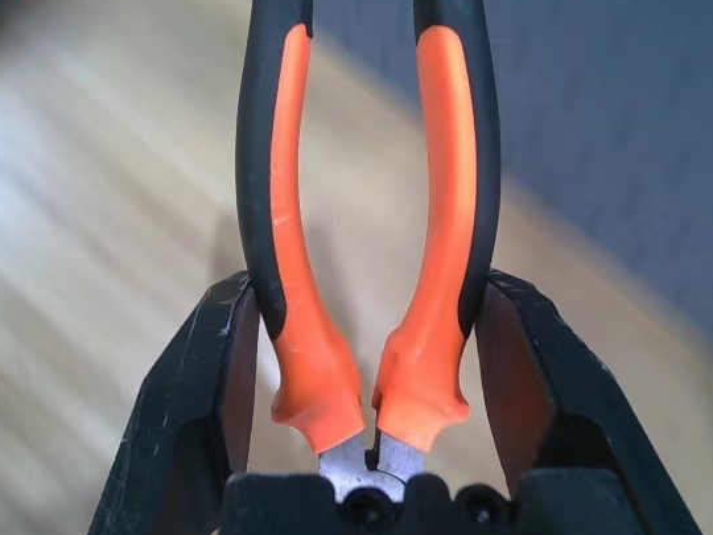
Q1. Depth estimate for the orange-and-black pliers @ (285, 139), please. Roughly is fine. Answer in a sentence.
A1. The camera is separated from the orange-and-black pliers @ (285, 139) by 4 inches.

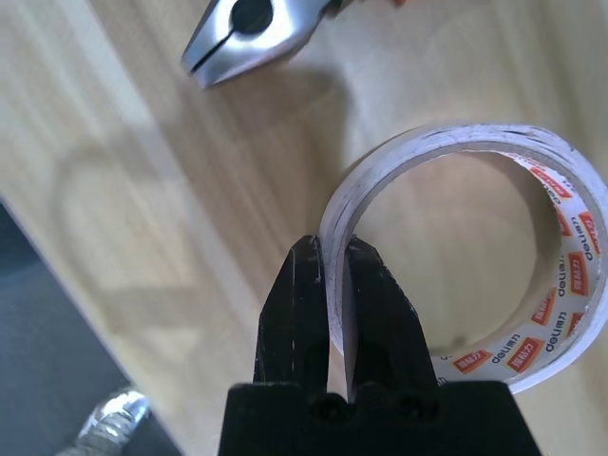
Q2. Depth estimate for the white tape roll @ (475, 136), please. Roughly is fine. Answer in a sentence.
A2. The camera is separated from the white tape roll @ (475, 136) by 4 inches.

